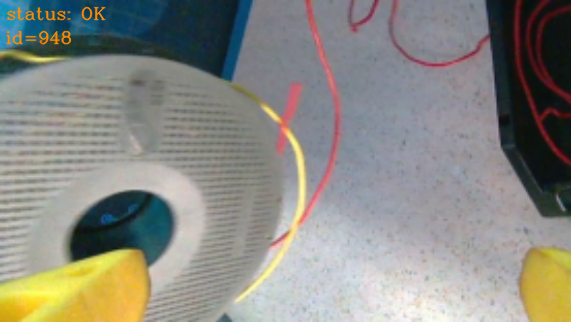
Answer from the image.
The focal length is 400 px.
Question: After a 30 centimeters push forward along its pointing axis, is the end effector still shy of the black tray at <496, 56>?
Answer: no

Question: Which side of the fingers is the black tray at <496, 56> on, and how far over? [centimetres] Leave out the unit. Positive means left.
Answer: -10.6

